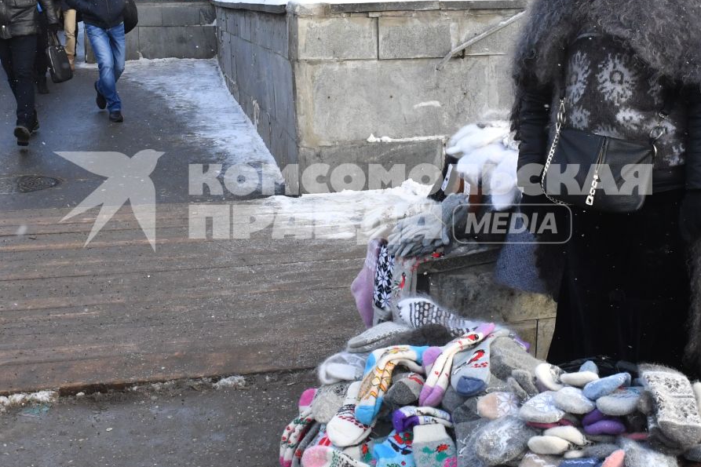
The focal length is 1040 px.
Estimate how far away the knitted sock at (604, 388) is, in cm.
292.6
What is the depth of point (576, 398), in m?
2.883
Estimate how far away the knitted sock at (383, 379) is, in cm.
348.8
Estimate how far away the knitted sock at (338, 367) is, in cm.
380.3
